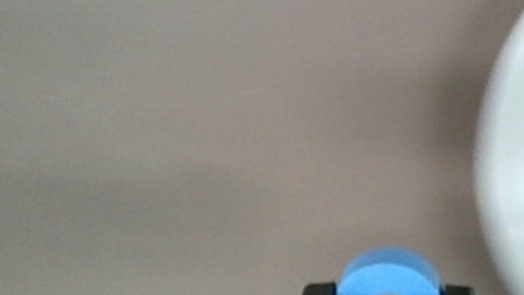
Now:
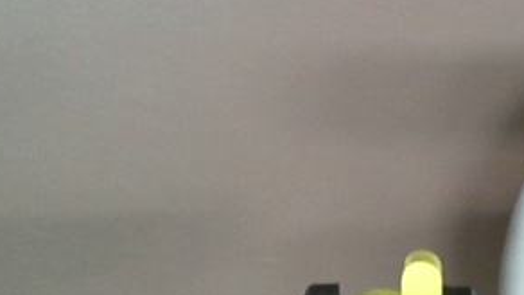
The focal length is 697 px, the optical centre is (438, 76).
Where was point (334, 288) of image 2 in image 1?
on the gripper
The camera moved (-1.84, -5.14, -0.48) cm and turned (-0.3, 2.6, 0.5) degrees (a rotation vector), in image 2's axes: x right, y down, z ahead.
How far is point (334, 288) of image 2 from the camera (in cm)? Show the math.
Same point in image 1: it moves with the camera, so can't triangulate
Depth ≈ 15.5 cm
